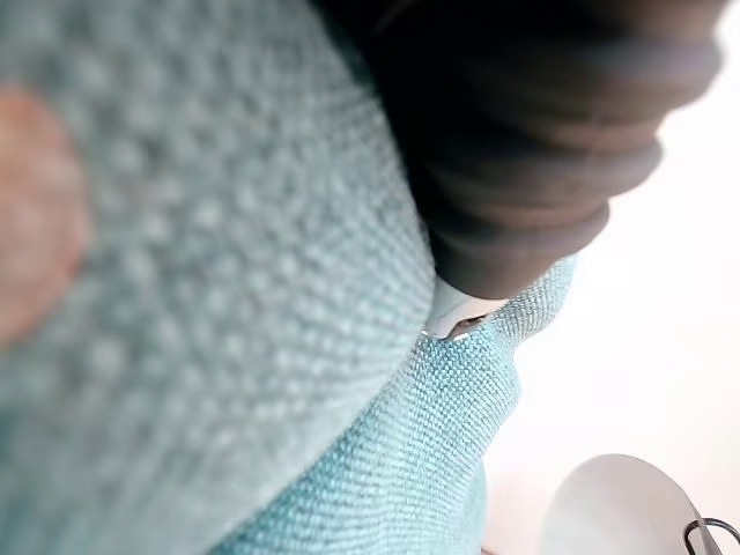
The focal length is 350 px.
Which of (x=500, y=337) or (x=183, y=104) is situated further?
(x=500, y=337)

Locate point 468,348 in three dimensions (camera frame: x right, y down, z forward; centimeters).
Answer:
(2.6, 1.8, 10.2)

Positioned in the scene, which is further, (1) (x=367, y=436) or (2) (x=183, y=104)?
(1) (x=367, y=436)

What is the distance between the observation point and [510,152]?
55 millimetres

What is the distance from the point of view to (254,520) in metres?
0.063

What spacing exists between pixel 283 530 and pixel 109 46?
7.7 cm

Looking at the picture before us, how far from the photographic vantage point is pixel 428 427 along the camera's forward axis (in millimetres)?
94

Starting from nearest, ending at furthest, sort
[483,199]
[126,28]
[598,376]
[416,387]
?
[126,28] < [483,199] < [416,387] < [598,376]

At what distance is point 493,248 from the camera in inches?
2.57

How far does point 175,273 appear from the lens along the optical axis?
0.042 m

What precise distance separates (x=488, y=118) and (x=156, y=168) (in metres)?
0.046

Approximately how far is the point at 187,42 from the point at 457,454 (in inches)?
4.22

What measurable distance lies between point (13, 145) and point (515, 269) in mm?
73

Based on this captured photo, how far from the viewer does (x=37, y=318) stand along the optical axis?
37mm

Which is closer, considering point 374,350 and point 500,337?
point 374,350

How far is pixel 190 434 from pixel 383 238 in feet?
0.133

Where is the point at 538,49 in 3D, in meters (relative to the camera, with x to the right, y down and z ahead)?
(0.021, -0.032, 0.047)

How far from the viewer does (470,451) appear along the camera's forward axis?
10.4 centimetres

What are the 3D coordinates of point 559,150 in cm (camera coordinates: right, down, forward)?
(2.7, -2.1, 5.4)

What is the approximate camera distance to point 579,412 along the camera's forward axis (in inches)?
27.10

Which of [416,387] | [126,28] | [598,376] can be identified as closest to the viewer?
[126,28]

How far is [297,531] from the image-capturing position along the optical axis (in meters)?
0.068

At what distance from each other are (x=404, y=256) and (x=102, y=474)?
0.053m
